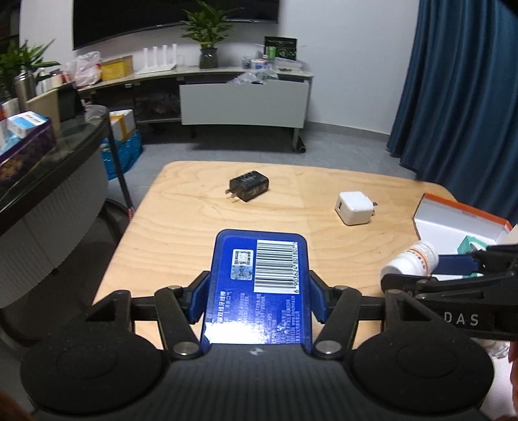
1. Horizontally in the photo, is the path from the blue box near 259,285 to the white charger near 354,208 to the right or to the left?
right
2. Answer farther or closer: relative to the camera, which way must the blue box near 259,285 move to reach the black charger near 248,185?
farther
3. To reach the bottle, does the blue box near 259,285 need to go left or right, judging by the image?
right
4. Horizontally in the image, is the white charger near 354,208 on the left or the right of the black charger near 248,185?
right
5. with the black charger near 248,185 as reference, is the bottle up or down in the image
down
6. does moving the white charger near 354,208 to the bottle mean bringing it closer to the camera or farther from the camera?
closer
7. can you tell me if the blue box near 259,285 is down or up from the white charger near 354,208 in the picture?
down
